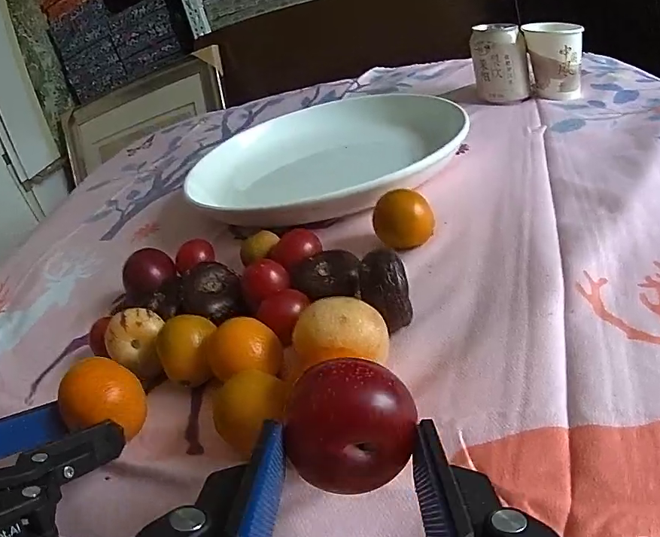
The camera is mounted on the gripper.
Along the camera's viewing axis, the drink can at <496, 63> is 45.4 centimeters out.
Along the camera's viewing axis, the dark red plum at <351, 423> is 10.9 centimeters out.
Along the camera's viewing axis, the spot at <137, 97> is 133.8 centimeters out.
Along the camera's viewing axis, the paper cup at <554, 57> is 42.5 centimeters out.
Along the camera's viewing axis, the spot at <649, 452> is 13.4 centimeters out.
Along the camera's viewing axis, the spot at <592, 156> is 32.5 centimeters out.
